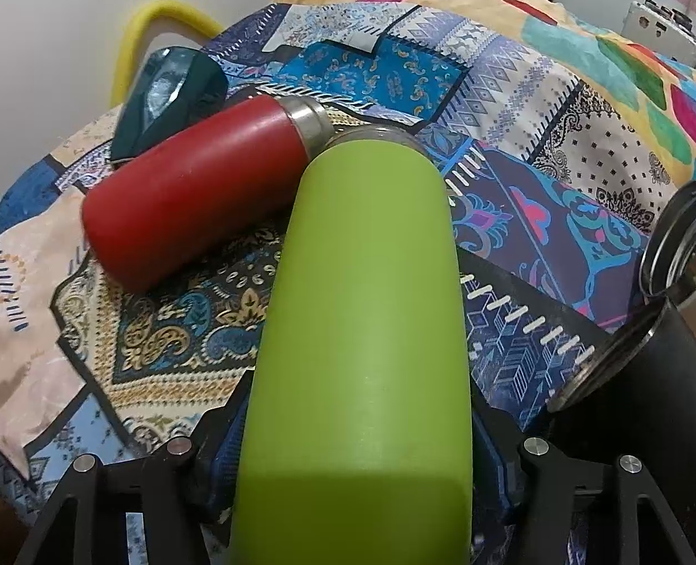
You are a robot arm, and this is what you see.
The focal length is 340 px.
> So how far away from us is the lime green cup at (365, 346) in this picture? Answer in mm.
80 mm
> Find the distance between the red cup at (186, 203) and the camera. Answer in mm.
132 mm
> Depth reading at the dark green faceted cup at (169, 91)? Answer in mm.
174 mm
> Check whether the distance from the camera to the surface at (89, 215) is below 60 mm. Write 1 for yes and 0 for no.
0
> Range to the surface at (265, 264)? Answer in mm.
165 mm
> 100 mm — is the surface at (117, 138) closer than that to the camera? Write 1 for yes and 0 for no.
0
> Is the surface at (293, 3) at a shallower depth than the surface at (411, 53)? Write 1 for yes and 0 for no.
0
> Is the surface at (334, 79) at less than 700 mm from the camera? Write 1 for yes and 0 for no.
1
